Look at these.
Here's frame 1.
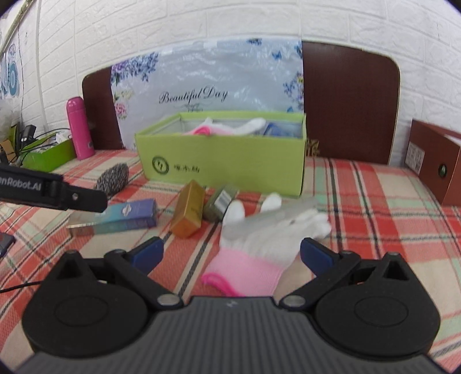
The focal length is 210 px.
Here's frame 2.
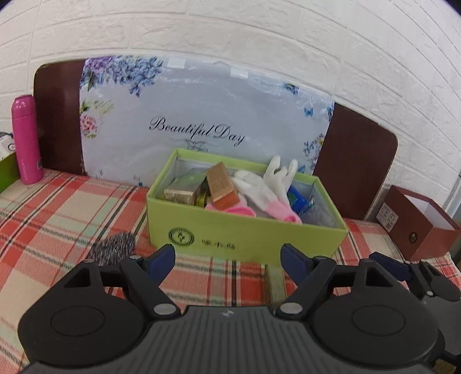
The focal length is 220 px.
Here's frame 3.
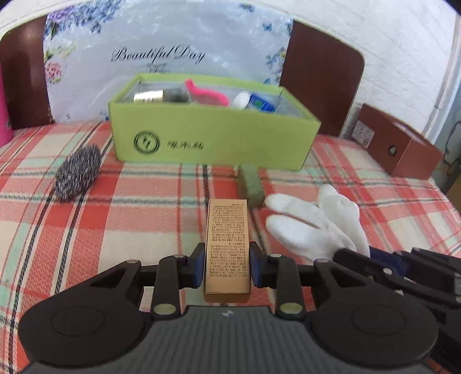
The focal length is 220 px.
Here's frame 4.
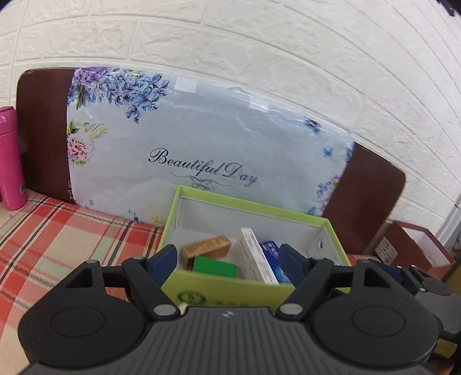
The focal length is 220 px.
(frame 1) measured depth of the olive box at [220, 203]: 27.1 centimeters
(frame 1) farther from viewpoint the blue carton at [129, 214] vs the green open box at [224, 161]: The green open box
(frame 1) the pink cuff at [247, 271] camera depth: 19.5 centimeters
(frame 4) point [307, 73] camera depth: 28.1 centimeters
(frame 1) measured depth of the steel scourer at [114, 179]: 32.9 centimeters
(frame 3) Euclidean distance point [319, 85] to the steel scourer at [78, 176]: 47.3 centimeters
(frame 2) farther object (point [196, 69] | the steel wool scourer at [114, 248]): Point [196, 69]
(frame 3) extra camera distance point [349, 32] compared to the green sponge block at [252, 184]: 7.2 centimeters
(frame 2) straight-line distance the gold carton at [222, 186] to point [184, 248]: 10.4 centimeters
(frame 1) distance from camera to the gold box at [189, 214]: 23.5 centimeters
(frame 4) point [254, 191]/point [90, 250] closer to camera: Point [90, 250]
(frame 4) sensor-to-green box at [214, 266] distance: 28.7 centimeters
